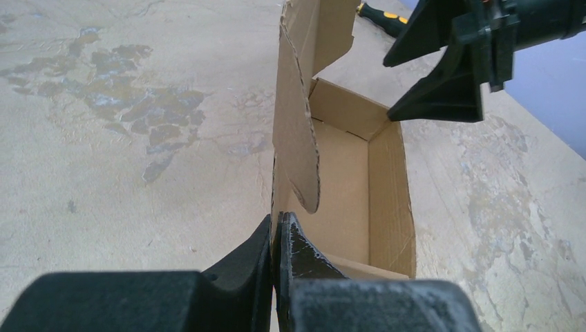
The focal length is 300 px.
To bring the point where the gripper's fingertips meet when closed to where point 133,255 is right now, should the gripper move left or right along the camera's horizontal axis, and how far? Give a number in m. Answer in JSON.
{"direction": "left", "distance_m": 0.112}

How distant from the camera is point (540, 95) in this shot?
0.519 m

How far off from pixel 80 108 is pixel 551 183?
0.580 metres

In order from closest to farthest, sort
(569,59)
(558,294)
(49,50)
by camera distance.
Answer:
(49,50) → (558,294) → (569,59)

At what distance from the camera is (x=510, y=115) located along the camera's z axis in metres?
0.485

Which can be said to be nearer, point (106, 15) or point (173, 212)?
point (173, 212)

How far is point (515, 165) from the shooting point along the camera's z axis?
416mm

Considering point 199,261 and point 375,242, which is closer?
point 199,261

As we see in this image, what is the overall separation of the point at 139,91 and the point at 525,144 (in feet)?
1.745

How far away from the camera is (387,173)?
0.963ft

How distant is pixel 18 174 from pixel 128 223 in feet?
0.291

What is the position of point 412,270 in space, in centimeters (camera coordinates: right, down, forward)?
(8.5, 7.7, 22.0)

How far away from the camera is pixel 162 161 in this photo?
26.2 centimetres

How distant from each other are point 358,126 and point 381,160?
49mm

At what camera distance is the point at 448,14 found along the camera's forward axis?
0.858 feet

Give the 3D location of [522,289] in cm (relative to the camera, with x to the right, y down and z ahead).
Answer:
(23.3, 12.6, 30.4)

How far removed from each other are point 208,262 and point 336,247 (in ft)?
0.357

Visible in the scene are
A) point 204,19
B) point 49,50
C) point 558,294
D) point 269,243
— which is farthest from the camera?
point 204,19

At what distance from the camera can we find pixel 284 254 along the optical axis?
96 mm

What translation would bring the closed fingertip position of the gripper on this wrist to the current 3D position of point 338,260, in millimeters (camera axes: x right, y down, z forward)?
(37, 40, 59)

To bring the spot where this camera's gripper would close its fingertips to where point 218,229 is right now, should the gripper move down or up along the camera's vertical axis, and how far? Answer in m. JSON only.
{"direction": "down", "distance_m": 0.026}

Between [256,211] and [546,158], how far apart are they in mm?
459

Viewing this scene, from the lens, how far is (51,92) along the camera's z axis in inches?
10.41

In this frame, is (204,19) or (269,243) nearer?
(269,243)

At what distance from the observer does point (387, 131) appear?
1.040ft

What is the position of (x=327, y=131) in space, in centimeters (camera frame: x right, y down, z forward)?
(3.4, -4.0, 33.3)

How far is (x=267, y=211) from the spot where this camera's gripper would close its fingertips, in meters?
0.120
